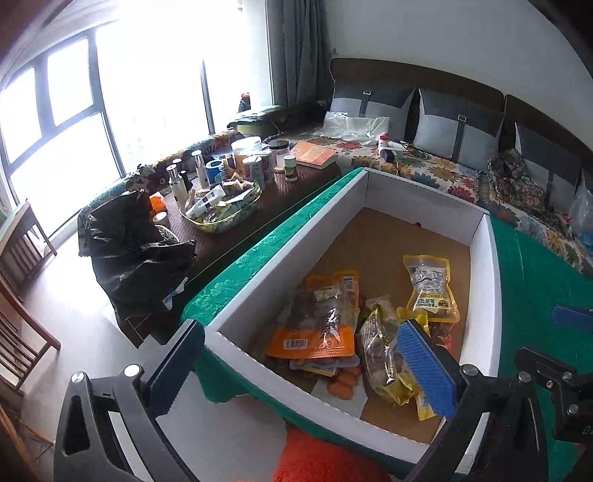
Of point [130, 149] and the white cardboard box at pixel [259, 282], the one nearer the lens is the white cardboard box at pixel [259, 282].
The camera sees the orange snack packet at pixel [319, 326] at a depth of 28.3 cm.
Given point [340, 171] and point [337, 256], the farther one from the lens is point [340, 171].
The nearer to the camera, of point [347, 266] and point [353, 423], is point [353, 423].
